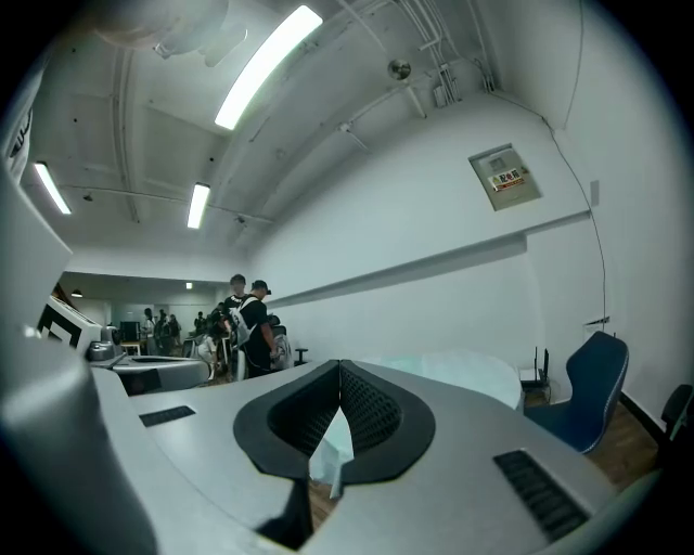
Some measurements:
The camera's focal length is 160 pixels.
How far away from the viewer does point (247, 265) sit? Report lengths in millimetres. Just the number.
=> 3743
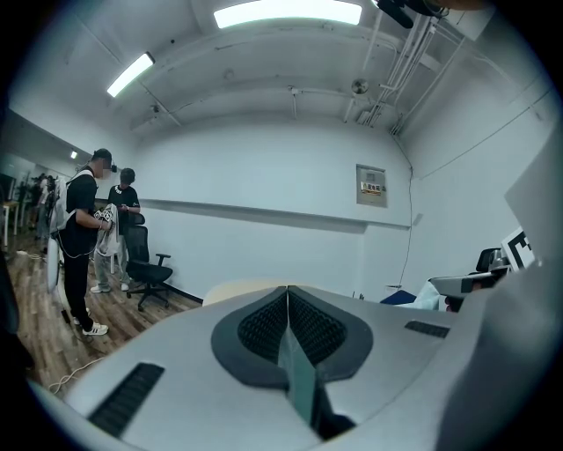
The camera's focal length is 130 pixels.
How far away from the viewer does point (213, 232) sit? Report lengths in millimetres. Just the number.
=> 1721
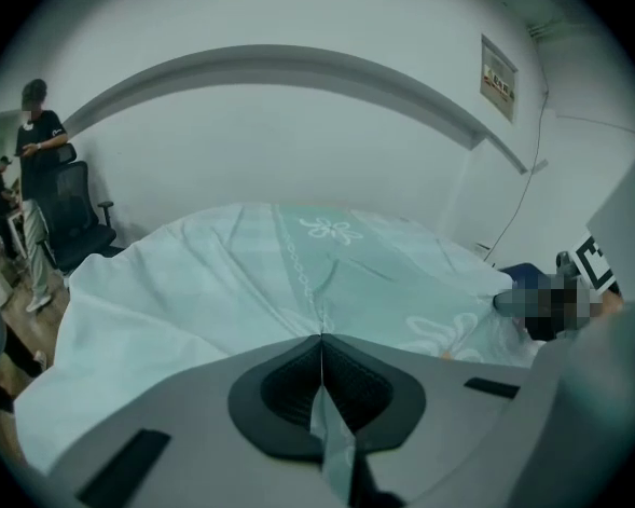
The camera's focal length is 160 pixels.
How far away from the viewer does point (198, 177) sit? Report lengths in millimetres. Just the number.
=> 845
